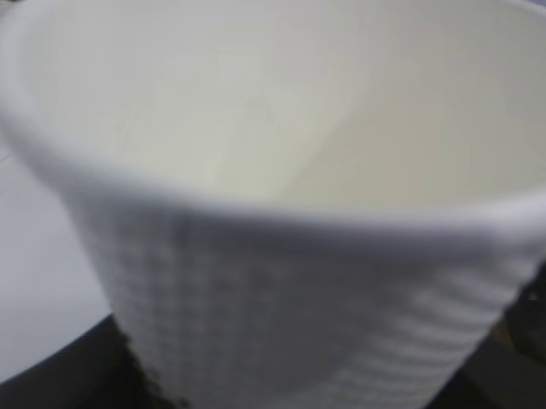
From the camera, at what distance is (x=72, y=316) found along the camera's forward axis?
1.317ft

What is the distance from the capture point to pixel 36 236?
490 mm

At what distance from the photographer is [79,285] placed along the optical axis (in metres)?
0.432

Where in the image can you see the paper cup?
(281, 170)

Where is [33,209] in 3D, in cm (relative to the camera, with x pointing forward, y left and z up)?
(53.0, 30.0, -2.3)

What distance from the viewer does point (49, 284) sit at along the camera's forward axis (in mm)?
433

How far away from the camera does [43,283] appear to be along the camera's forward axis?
0.434 meters

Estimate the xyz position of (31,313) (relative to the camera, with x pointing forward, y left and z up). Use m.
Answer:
(0.404, 0.230, -0.118)

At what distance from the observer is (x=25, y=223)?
1.671 feet

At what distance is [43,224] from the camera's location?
50.8cm

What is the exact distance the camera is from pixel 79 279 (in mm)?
438
